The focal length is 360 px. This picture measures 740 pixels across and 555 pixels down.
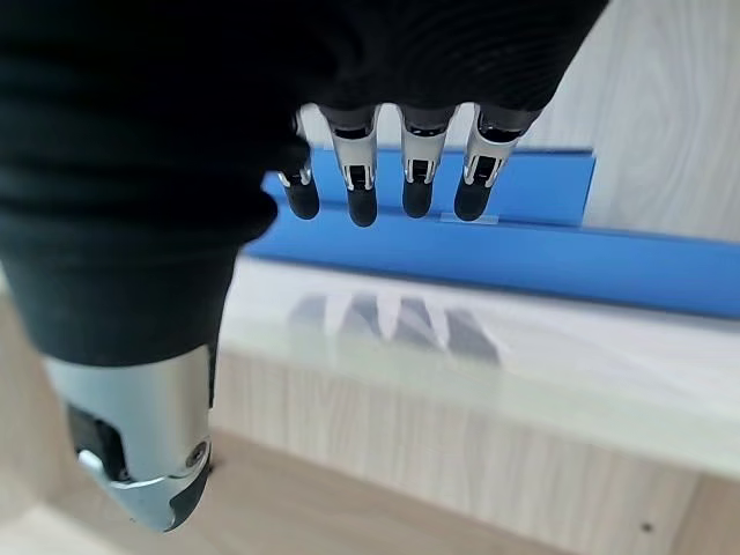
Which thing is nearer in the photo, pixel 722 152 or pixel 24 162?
pixel 24 162

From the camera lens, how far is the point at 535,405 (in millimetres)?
143

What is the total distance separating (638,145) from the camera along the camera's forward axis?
0.354m

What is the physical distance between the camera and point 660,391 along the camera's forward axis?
0.436 ft

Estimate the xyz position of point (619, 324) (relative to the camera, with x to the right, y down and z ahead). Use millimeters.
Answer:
(125, 14, 171)

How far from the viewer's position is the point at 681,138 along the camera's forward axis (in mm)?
342

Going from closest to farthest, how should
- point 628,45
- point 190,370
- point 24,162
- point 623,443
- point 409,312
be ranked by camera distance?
point 24,162 → point 190,370 → point 623,443 → point 409,312 → point 628,45

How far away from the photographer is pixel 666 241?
20.2 centimetres

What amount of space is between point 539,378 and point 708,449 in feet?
0.187

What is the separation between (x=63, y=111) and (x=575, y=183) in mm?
243

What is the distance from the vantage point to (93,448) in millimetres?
69

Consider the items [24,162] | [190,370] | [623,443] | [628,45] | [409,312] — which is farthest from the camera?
[628,45]

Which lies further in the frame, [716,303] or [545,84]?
[716,303]

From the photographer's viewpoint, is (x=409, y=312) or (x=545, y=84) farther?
(x=409, y=312)

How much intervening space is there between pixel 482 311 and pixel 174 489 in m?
0.148

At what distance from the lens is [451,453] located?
382mm

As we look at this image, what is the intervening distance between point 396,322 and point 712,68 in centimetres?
39.8

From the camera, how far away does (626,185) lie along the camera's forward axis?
36.5cm

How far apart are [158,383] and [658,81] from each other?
46.7 cm

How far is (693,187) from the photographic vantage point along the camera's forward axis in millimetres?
346

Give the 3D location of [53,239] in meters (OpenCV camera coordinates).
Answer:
(-0.037, -0.007, 0.045)

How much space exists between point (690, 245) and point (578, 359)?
0.395ft

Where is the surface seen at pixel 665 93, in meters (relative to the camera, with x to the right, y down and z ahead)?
(0.291, -0.188, 0.335)
